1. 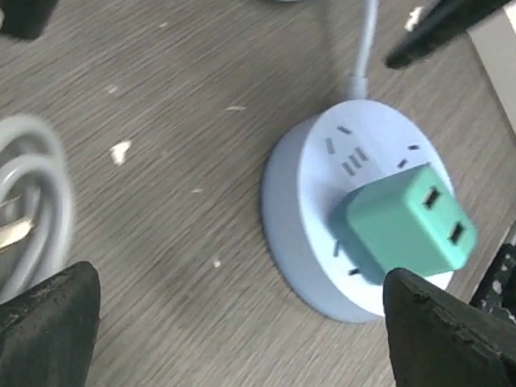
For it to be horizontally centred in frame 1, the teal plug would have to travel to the left.
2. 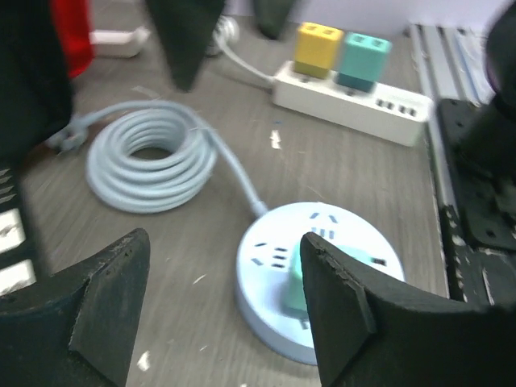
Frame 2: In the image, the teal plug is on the right.
